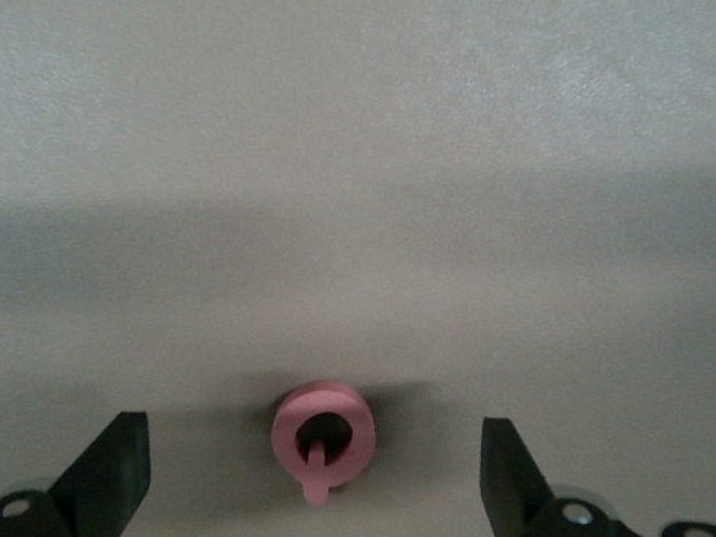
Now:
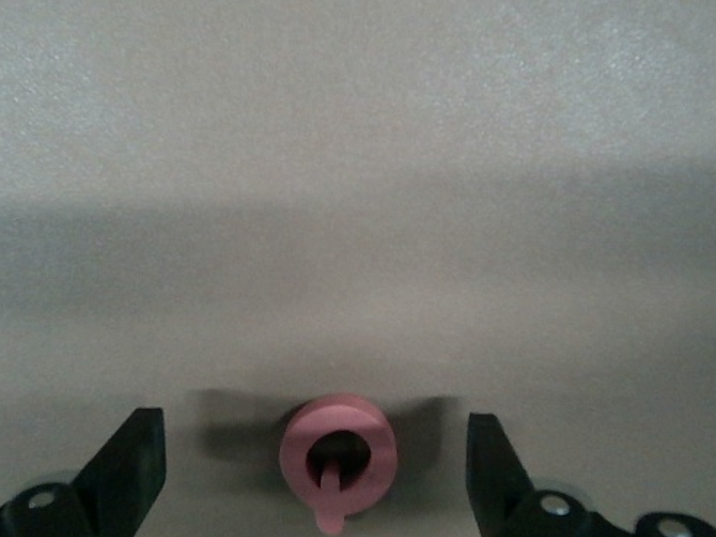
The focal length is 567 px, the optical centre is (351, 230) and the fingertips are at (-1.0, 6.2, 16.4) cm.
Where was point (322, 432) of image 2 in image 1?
[309, 414]
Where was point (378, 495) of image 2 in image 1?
[358, 469]
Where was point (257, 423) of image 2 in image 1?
[249, 406]
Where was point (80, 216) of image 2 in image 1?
[92, 223]
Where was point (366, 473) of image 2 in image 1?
[348, 450]
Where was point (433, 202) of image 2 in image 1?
[408, 211]
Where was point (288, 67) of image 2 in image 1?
[278, 92]
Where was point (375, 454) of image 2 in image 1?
[356, 433]
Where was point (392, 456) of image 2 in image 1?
[372, 434]
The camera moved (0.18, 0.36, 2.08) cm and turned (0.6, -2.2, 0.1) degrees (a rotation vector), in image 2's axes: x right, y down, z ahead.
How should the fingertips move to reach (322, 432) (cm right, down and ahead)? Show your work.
In image 1: (309, 414)
Lens distortion: small
With the camera's turn undone = (309, 414) rotated by (-0.6, 2.2, -0.1) degrees = (331, 420)
Disparity in y = 420 - 432 = -12 px
Pixels from centre = 420 - 230 = 190 px
Depth = (focal length * move down - pixels from centre * move ahead) / disparity = (567 * 0.36 - 190 * 2.08) / (-12) = (204.12 - 395.2) / (-12) = -191.08 / (-12) = 15.9 cm
Right of the camera = (x - centre x) * depth / focal length = (322 - 351) * 15.9 / 567 = -0.8 cm
Down from the camera = (y - centre y) * depth / focal length = (432 - 230) * 15.9 / 567 = 5.7 cm
Offset = (right, down, depth) - fingertips = (-0.8, 5.7, 15.9) - (-1.0, 6.2, 16.4) = (0.2, -0.5, -0.5) cm
Would closing now pinch that exact spot? yes
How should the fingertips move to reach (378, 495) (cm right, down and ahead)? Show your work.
In image 1: (358, 469)
Lens distortion: small
With the camera's turn undone = (358, 469) rotated by (-0.6, 2.2, -0.1) degrees = (380, 476)
Disparity in y = 476 - 495 = -19 px
Pixels from centre = 476 - 230 = 246 px
Depth = (focal length * move down - pixels from centre * move ahead) / disparity = (567 * 0.36 - 246 * 2.08) / (-19) = (204.12 - 511.68) / (-19) = -307.56 / (-19) = 16.2 cm
Right of the camera = (x - centre x) * depth / focal length = (378 - 351) * 16.2 / 567 = 0.8 cm
Down from the camera = (y - centre y) * depth / focal length = (495 - 230) * 16.2 / 567 = 7.6 cm
Offset = (right, down, depth) - fingertips = (0.8, 7.6, 16.2) - (-1.0, 6.2, 16.4) = (1.8, 1.4, -0.2) cm
Would closing now pinch that exact spot? maybe
